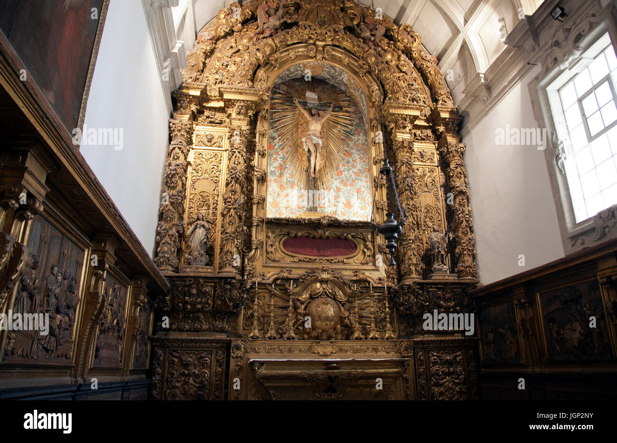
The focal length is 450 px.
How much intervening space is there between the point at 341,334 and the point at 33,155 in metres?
7.12

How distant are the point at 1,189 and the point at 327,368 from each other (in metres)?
6.51

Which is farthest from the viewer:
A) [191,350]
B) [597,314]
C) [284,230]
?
[284,230]

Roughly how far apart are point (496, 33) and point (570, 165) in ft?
13.3

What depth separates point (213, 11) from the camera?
11133 millimetres

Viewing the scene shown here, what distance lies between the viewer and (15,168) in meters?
3.16

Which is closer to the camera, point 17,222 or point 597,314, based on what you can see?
point 17,222

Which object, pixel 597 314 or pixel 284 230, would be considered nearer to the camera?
pixel 597 314

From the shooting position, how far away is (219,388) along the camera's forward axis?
328 inches

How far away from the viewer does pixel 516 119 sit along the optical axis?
29.0 feet

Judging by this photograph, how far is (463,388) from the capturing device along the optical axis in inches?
349

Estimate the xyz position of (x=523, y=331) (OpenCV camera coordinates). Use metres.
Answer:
(3.78, 1.94, 7.84)

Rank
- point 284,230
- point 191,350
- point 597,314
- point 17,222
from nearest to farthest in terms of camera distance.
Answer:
point 17,222
point 597,314
point 191,350
point 284,230

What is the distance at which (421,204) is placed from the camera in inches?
407

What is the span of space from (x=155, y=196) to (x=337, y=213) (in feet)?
13.8

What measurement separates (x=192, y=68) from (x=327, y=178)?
13.5 feet

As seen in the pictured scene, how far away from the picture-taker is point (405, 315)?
31.2 feet

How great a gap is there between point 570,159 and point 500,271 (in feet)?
8.60

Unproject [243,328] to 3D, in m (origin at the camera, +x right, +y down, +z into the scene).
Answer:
(-1.32, 2.17, 9.07)

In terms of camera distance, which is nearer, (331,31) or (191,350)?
(191,350)

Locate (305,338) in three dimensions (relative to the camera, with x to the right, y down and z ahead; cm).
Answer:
(-6, 237, 904)

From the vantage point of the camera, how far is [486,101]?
1002 cm

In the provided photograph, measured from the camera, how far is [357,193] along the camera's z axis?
36.3 feet
